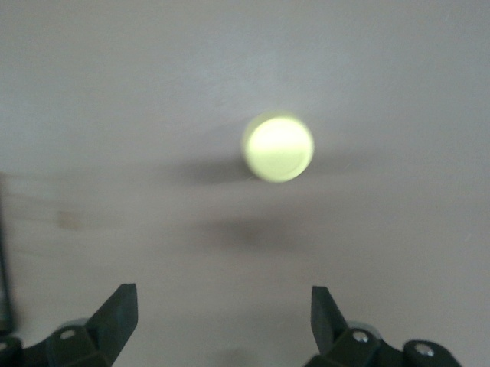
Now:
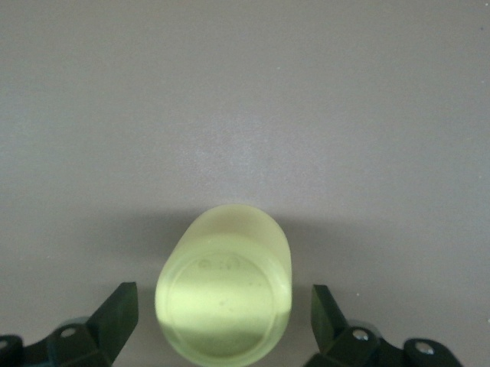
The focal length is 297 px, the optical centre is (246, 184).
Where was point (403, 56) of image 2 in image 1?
out of view
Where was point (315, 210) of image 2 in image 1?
[318, 104]
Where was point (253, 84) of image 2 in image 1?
[267, 30]
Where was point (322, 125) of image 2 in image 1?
[315, 49]
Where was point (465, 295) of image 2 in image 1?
[414, 138]
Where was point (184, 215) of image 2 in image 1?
[241, 123]
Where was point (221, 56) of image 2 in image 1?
[243, 15]
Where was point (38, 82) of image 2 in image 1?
[132, 58]
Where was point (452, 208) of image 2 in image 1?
[403, 86]
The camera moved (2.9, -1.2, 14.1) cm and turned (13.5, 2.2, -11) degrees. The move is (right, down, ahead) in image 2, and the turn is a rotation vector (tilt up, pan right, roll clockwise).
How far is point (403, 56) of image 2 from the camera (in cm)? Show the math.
Same point in image 1: out of view, so can't triangulate
Depth: about 20.3 cm
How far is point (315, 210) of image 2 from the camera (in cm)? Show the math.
Same point in image 1: (318, 104)
Lens distortion: small
With the camera's turn undone = (318, 104) rotated by (-13.5, -2.2, 11) degrees = (311, 189)
Parallax in y = 189 - 210 = -21 px
Pixels from centre = 189 - 184 = 5 px
Depth = (focal length * move down - pixels from centre * move ahead) / parallax = (297 * (-1.2) - 5 * 14.1) / (-21) = (-356.4 - 70.5) / (-21) = -426.9 / (-21) = 20.3 cm
